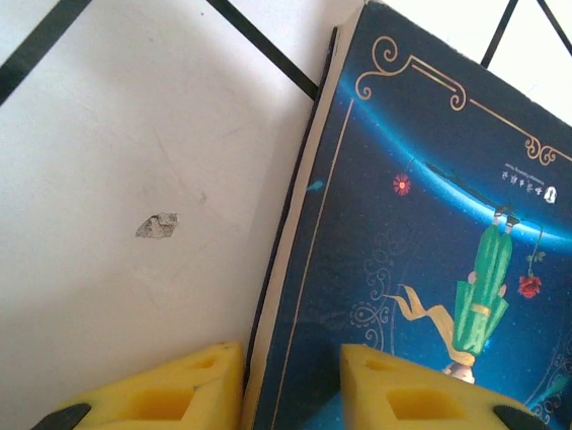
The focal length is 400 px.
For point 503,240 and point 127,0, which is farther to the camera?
point 503,240

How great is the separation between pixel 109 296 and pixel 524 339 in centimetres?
11.9

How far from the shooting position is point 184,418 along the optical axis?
6.1cm

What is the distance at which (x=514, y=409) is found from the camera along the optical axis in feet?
0.208

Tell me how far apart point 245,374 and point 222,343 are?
11 mm

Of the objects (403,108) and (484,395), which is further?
(403,108)

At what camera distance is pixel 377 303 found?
0.325 ft

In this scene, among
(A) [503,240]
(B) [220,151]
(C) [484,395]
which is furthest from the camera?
(A) [503,240]

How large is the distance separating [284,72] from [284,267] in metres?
0.049

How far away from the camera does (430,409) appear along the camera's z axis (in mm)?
72

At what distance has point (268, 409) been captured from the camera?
0.288ft

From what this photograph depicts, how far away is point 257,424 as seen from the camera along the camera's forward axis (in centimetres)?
8.7

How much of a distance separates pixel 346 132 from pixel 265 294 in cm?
4.3

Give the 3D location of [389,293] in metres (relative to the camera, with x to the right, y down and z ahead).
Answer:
(0.026, 0.020, 0.101)

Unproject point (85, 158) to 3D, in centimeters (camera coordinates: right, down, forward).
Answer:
(-4.0, -1.1, 7.9)

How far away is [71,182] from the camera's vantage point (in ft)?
0.254

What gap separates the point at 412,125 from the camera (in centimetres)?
10.1

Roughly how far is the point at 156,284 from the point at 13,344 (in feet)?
0.090

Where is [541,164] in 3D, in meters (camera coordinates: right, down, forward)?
(0.078, -0.015, 0.121)

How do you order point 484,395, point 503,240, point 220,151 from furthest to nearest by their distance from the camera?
1. point 503,240
2. point 220,151
3. point 484,395

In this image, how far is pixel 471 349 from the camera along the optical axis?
11.4 cm

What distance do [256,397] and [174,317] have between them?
25 millimetres
